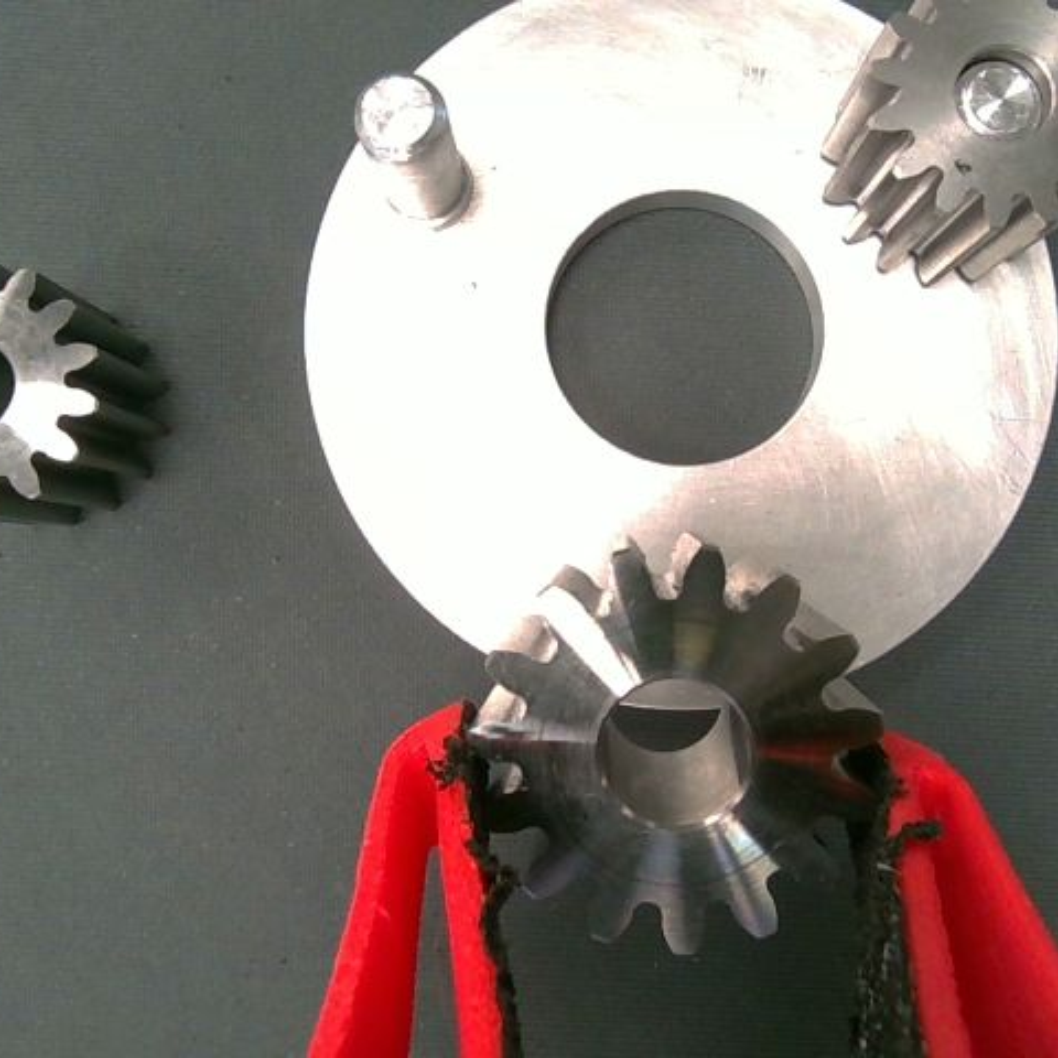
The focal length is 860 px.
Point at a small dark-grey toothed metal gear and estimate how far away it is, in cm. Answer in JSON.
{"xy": [975, 137], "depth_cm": 12.7}
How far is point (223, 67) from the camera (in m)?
0.162
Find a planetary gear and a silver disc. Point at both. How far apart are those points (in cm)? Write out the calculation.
Planetary gear: pixel (5, 391), depth ≈ 14.3 cm
Silver disc: pixel (598, 111), depth ≈ 15.5 cm
Difference across the image ≈ 11.3 cm
Depth difference = 15.5 - 14.3 = 1.2 cm
Distance = √(difference across the image² + depth difference²) = √(11.3² + 1.2²) = 11.4 cm
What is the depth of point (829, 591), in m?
0.155
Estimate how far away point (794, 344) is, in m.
0.161
